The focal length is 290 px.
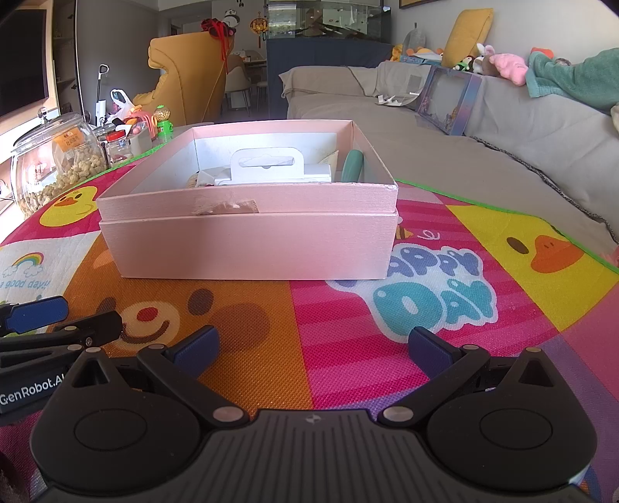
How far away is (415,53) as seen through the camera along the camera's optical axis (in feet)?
4.227

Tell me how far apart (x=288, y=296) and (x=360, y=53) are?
2.265 m

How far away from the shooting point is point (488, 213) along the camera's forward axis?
0.306 metres

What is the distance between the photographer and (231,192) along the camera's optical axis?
152mm

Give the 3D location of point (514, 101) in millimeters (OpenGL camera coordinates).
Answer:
(669, 531, -670)

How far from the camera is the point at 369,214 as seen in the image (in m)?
0.160

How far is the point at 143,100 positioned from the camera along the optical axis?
1581mm

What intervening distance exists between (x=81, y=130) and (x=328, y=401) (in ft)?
2.484

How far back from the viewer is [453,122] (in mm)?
909

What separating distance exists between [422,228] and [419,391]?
21.5 centimetres

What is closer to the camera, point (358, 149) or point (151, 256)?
point (151, 256)

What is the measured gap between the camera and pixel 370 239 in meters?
0.169

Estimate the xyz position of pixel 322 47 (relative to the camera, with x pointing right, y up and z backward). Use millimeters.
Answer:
(70, 1575, -1697)

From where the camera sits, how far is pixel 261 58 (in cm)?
341.3

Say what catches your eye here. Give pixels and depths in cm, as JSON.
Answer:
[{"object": "white package", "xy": [271, 168], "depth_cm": 15.0}, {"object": "box", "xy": [248, 243], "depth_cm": 17.1}]

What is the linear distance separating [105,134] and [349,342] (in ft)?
3.112

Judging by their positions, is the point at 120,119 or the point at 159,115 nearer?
the point at 120,119
